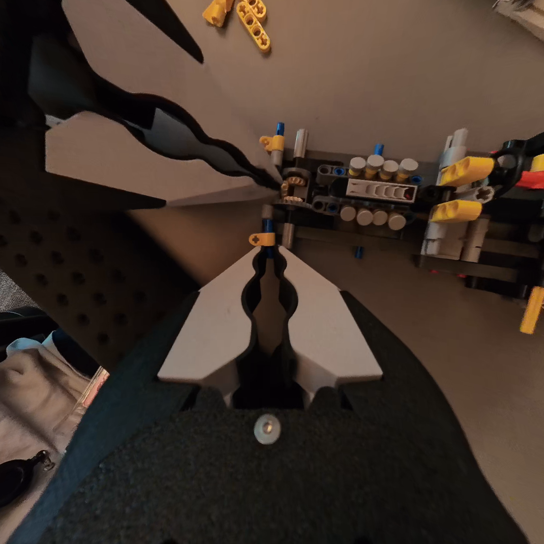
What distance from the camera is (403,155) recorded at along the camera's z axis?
0.485 ft

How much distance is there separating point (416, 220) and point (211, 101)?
0.12 m

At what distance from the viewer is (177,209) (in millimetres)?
173

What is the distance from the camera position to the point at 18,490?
6.96 inches

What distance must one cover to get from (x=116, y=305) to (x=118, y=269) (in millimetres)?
27

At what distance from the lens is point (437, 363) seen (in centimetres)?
16.2

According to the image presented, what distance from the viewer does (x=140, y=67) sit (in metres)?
0.08

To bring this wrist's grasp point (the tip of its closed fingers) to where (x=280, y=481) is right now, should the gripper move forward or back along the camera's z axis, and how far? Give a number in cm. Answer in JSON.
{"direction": "back", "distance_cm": 11.0}

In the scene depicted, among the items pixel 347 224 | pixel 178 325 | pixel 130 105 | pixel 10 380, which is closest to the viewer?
pixel 178 325

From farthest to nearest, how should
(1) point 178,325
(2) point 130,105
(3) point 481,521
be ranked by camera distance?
(2) point 130,105 > (1) point 178,325 > (3) point 481,521

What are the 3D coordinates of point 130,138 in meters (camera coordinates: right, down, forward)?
(-0.056, -0.052, 0.090)

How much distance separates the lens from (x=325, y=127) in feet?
0.50

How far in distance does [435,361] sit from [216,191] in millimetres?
183

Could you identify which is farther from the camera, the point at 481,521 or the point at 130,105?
the point at 130,105

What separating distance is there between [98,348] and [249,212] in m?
0.15

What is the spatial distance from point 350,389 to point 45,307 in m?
0.23

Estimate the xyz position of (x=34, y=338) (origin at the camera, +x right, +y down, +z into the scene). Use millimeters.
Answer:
(-435, 121, 418)

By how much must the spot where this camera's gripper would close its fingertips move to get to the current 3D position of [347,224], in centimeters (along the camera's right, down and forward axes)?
(4.7, -1.4, -1.1)

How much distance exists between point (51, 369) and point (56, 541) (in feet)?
1.13

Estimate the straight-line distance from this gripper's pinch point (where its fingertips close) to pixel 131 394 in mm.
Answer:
110

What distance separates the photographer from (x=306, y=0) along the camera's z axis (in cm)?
14.3

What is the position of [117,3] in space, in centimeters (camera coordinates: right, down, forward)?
(-5.1, -8.8, 7.5)

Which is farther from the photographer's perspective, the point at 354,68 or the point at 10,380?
the point at 10,380

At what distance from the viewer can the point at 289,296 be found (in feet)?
0.33

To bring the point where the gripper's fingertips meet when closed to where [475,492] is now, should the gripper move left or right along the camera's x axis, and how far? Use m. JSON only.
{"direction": "right", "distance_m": 0.040}

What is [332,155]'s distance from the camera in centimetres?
14.4
